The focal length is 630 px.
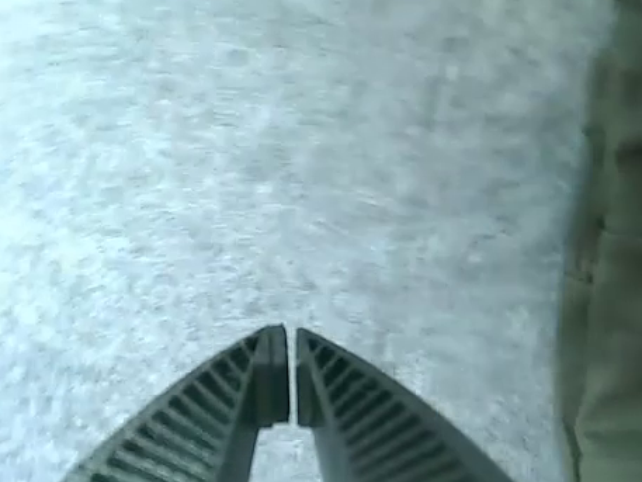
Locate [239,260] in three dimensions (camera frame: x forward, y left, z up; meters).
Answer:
(0.259, 0.033, -0.008)

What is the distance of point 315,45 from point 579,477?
18.9cm

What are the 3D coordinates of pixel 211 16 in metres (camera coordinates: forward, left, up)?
(0.258, 0.045, 0.091)

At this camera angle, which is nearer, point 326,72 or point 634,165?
point 634,165

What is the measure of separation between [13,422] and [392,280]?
0.18 metres

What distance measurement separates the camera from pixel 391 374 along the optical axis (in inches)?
9.67

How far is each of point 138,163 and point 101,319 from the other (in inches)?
2.70

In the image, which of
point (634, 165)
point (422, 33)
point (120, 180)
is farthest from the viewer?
point (120, 180)

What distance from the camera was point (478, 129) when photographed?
0.24 m

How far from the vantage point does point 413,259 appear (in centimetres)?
24.3

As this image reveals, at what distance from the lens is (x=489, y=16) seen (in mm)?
235

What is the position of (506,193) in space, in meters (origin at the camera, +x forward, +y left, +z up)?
(0.235, -0.069, 0.018)

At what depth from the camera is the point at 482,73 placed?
23.6 cm

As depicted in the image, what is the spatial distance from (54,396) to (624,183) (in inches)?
9.66

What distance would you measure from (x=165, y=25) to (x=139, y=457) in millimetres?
211

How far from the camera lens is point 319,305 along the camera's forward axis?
0.25m

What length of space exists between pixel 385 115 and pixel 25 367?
190 mm

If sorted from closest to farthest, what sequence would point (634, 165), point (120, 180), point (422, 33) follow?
1. point (634, 165)
2. point (422, 33)
3. point (120, 180)

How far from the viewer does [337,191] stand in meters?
0.25

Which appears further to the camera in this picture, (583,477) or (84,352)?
(84,352)

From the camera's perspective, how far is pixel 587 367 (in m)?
0.23

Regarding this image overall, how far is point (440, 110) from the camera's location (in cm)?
23.9
